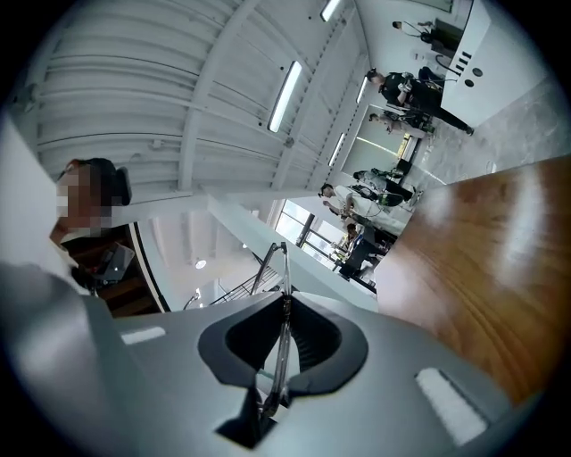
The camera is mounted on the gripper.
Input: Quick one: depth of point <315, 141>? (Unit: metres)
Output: 3.354
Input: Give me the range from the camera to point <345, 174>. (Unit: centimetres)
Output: 502.6
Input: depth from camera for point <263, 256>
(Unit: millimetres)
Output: 1265
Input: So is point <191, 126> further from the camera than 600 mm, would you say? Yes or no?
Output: Yes
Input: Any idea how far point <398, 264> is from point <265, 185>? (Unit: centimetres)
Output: 274.8
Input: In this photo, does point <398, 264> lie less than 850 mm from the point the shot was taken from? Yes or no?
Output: Yes
